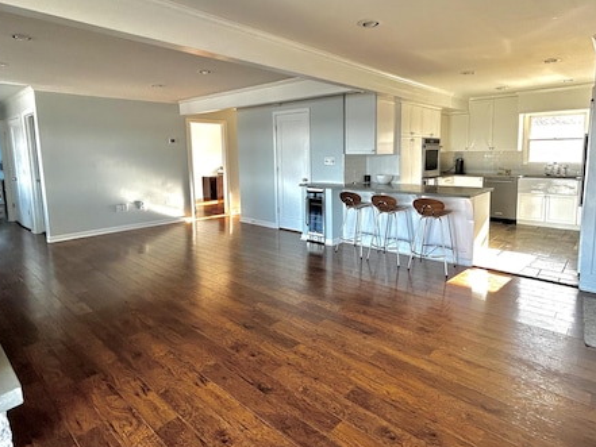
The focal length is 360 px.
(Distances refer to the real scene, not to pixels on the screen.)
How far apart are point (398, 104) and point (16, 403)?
5.48m

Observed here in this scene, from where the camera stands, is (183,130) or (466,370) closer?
(466,370)

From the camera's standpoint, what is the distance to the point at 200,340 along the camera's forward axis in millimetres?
2945

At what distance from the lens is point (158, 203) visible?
7611mm

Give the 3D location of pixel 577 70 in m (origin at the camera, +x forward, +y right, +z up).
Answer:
(4.60, 3.94, 2.15)

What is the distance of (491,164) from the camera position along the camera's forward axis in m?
7.33

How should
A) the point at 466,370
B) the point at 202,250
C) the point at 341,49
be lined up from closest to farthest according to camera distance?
the point at 466,370 < the point at 341,49 < the point at 202,250

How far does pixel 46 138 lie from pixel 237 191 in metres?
3.78

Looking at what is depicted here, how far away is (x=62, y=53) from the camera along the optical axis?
3.87 meters

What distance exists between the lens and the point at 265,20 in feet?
9.63

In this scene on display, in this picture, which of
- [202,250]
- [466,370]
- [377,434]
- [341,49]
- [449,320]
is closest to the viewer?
[377,434]

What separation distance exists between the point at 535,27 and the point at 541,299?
2.54 meters

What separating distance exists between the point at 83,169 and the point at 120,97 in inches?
58.0

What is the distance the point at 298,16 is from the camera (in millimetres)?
2831

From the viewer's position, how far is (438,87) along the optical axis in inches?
238

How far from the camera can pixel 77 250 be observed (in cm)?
578

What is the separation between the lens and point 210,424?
82.2 inches

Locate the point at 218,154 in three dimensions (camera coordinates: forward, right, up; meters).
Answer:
(11.10, -2.40, 2.17)

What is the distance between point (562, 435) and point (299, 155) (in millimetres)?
5247

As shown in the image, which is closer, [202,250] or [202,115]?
[202,250]

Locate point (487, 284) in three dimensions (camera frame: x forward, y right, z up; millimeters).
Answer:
(3808, 2056, -644)

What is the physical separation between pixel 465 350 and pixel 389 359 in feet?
1.92

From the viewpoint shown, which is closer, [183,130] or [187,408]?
[187,408]
